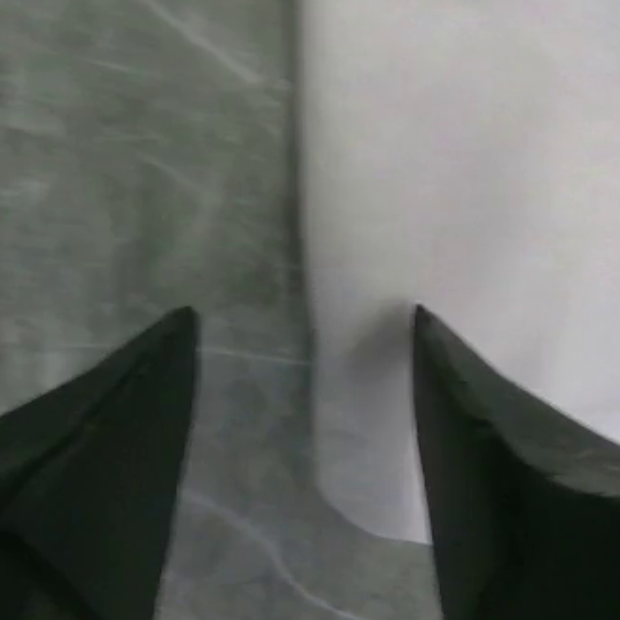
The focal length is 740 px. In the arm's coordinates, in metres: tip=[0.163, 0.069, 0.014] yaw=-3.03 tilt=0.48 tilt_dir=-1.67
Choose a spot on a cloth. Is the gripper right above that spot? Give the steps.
Cloth: pixel (605, 126)
Where the gripper would land: (297, 302)
Error right in the picture ≈ 0.063 m
Error up in the picture ≈ 0.037 m
Picture right, in the arm's axes = (cos(yaw), sin(yaw)) = (cos(-3.03), sin(-3.03)) = (-0.994, -0.111)
Picture up, in the arm's axes = (-sin(yaw), cos(yaw)) = (0.111, -0.994)
Move = error right × picture right + error up × picture up = 0.063 × (-0.994, -0.111) + 0.037 × (0.111, -0.994) = (-0.059, -0.044) m
Goal = tip + move = (0.163, 0.069) + (-0.059, -0.044) = (0.104, 0.025) m
Length of the move = √((-0.059)² + (-0.044)²) = 0.074 m
Lined up (within 0.02 m)? 0.074 ≥ 0.02, so no
